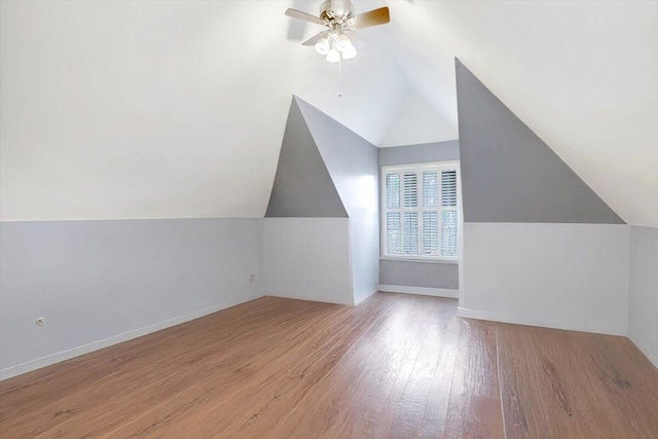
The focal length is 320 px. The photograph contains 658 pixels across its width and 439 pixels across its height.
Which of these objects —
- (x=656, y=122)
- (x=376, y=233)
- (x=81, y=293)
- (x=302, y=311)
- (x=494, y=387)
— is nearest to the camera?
(x=656, y=122)

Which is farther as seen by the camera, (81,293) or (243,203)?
(243,203)

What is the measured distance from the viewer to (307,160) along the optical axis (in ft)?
13.3

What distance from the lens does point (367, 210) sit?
5055 mm

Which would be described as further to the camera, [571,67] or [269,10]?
[269,10]

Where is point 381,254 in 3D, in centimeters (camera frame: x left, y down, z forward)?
(-91, 60, 549)

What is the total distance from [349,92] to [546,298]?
3269mm

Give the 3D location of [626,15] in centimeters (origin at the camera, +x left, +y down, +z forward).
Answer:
(-116, -79, 125)

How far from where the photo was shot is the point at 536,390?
7.49 ft

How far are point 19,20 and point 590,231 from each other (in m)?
4.84

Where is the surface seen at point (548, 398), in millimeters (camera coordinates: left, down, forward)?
(-1493, 1217, 2182)

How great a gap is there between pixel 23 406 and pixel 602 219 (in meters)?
5.19

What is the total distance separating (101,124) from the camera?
2.37 meters

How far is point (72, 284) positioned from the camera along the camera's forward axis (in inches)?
115

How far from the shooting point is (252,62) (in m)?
2.80

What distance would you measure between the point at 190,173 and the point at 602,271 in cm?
445

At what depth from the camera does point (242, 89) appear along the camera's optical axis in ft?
9.79

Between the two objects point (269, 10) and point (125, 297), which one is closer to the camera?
point (269, 10)

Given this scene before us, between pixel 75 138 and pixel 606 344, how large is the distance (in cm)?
491

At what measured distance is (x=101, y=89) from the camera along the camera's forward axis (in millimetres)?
2168

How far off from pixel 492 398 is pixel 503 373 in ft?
1.39

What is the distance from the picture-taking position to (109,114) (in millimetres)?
2338

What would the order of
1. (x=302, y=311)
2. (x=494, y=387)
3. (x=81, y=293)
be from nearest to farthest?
(x=494, y=387) < (x=81, y=293) < (x=302, y=311)
